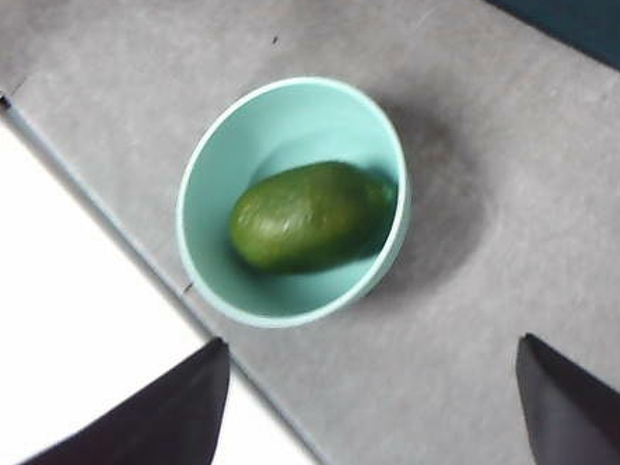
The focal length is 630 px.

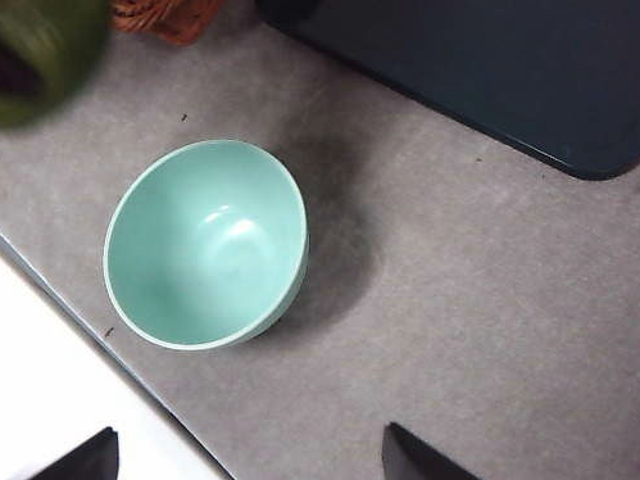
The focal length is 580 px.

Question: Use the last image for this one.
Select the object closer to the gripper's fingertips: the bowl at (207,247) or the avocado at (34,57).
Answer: avocado

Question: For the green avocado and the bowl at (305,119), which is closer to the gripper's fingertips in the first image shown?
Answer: green avocado

